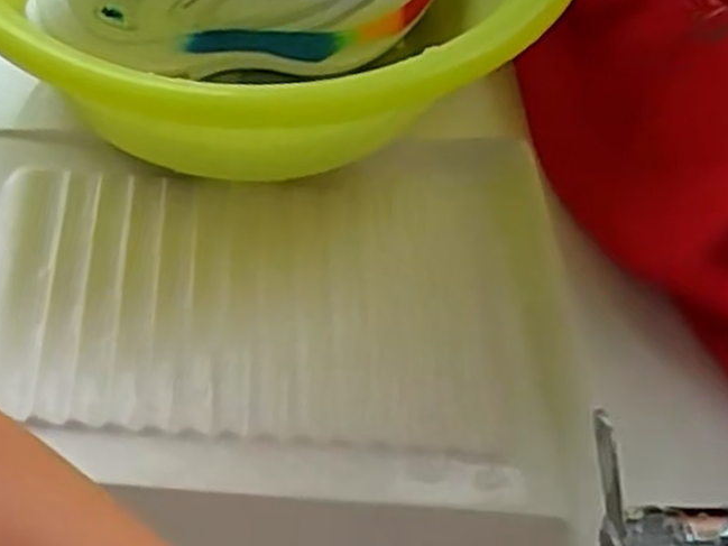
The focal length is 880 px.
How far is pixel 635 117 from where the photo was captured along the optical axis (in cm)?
58.4

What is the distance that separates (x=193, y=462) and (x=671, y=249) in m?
0.290

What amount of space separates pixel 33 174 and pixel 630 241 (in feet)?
1.207

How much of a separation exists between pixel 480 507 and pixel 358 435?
0.245 ft

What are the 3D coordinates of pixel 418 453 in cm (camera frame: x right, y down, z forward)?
(2.7, 10.0, 51.3)

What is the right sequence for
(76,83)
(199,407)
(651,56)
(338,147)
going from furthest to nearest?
(651,56) → (338,147) → (199,407) → (76,83)

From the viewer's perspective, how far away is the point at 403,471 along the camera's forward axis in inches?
20.01

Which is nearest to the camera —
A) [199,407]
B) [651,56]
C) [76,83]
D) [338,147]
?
[76,83]

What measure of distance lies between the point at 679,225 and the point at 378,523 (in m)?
0.234

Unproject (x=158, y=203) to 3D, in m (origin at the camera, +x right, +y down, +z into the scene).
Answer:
(-0.137, -0.046, 0.569)

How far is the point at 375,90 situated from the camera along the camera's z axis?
1.413 feet

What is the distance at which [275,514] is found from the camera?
48.8 cm

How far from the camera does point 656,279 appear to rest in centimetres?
53.9

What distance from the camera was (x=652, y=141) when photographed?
1.864 feet

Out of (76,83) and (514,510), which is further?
(514,510)

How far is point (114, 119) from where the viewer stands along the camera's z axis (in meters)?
0.508

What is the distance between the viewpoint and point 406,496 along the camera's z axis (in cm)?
50.2

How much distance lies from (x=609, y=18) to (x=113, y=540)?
0.485 meters

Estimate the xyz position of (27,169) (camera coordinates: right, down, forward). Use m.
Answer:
(-0.223, -0.068, 0.548)

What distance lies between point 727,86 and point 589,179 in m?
0.096

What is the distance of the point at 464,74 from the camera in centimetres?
45.7

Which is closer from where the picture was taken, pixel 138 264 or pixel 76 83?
pixel 76 83

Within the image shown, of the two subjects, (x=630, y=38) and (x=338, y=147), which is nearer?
(x=338, y=147)
